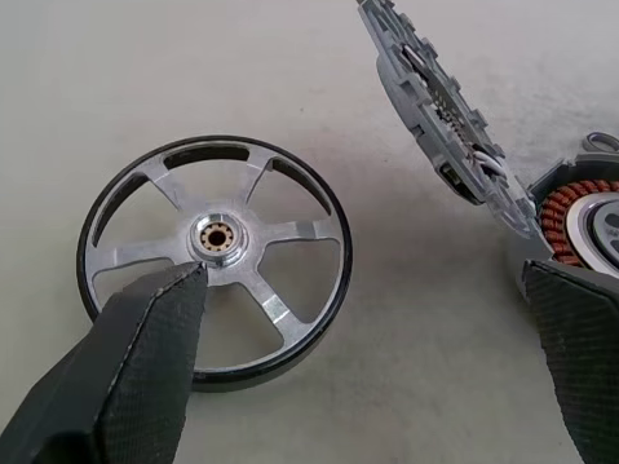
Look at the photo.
Input: Using depth, how far is the spoked rotor located at <216, 260> from point <247, 378>?
A) 2.8 in
B) 0.7 in
C) 1.4 in
Output: C) 1.4 in
Input: The spoked rotor located at <216, 260>: less than 3.8 in from camera?
A) Yes
B) No
Output: B) No
Input: what is distance of point <224, 246> to the camera
A) 6.1 in
B) 2.9 in
Output: A) 6.1 in
Input: What distance is point <567, 409> from the camera at?
A) 1.1 in
B) 1.9 in
C) 3.4 in
D) 0.6 in
Output: C) 3.4 in
Input: Report the depth difference of point <498, 113> with respect to point <247, 378>.
A) 3.2 in
B) 5.5 in
Output: B) 5.5 in
Input: what depth is point <250, 74> at
A) 17.7 in
B) 6.9 in
C) 28.5 in
D) 11.1 in
Output: D) 11.1 in
Input: How far does point <579, 378> lie from the point of view of this shot?
A) 3.2 in
B) 7.0 in
C) 15.0 in
Output: A) 3.2 in
